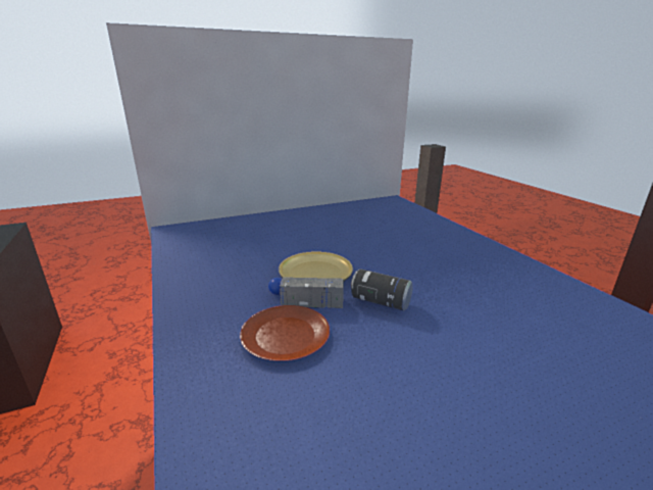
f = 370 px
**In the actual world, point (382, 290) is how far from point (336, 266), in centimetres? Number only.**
22.0

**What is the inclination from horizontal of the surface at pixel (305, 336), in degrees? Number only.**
0

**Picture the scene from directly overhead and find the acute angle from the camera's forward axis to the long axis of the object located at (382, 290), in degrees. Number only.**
63

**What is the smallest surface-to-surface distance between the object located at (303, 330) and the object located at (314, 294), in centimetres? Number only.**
1.3

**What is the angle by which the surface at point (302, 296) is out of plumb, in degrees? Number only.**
0

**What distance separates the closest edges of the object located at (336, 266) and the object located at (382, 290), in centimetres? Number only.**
3.9

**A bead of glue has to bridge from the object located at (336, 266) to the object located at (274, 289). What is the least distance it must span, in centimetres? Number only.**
1.7

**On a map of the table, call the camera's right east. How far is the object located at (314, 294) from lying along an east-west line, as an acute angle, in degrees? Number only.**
2

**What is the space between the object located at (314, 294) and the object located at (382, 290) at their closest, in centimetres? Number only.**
1.7

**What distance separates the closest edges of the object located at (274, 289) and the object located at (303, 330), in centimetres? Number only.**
5.2

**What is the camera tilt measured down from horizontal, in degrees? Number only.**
24

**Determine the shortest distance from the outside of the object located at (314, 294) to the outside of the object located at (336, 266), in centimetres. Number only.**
2.2

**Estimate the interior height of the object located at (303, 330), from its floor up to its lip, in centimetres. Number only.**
1.1

